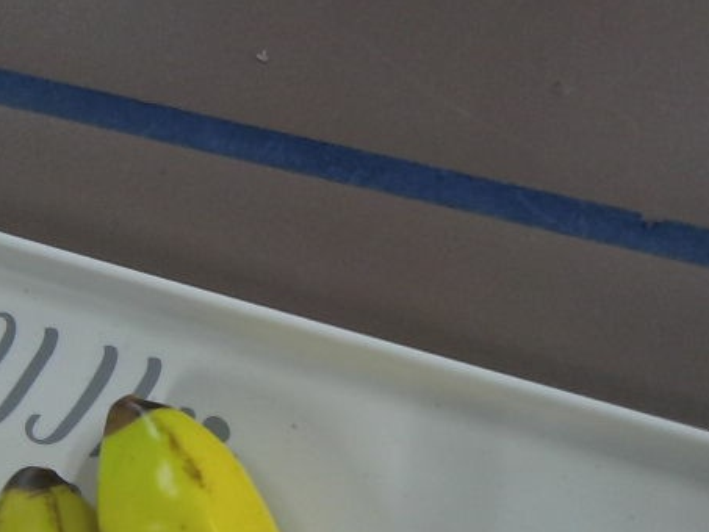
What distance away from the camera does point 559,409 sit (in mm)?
176

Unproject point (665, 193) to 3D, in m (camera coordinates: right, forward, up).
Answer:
(0.079, 0.191, 0.018)

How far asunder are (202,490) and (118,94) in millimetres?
110

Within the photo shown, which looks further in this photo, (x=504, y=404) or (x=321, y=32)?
(x=321, y=32)

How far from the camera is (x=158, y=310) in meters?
0.183

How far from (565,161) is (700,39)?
0.158 feet

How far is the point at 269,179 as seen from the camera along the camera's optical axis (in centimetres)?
19.3

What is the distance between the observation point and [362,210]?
7.54 inches

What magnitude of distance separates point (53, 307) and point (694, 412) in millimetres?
163

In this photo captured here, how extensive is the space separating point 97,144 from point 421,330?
0.327 feet

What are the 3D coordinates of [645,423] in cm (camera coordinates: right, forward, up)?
(6.9, 17.3, -3.7)

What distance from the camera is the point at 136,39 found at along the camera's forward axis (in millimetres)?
201

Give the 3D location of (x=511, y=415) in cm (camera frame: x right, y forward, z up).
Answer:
(3.8, 17.8, -3.7)

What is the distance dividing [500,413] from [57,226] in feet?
0.409

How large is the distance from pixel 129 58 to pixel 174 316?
7.3 centimetres

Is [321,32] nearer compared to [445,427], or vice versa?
[445,427]

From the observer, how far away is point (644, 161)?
193mm

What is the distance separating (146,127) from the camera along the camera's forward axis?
0.196 meters

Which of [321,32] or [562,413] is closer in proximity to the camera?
[562,413]

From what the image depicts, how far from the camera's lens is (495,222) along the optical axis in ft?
0.625

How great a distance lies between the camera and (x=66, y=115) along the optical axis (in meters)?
0.197
